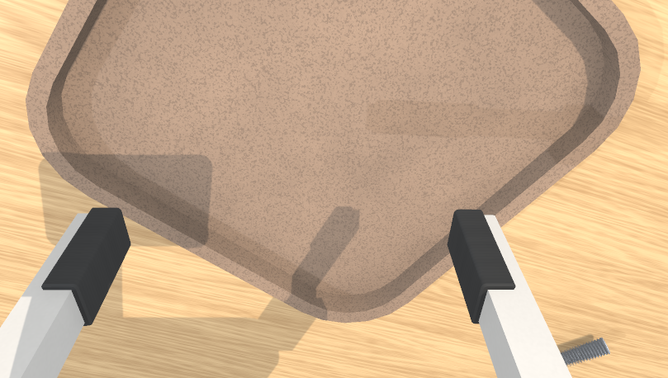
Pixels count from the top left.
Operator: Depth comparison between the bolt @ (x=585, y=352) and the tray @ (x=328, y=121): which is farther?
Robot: the bolt
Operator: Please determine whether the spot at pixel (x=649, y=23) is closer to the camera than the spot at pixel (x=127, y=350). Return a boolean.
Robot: True
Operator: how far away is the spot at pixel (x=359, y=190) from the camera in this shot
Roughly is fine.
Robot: The spot at pixel (x=359, y=190) sits about 22 centimetres away.
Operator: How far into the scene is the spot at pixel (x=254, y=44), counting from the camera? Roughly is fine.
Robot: It's roughly 19 centimetres from the lens.
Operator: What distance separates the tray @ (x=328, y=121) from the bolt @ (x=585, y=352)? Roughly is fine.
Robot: Best guess: 20 centimetres.
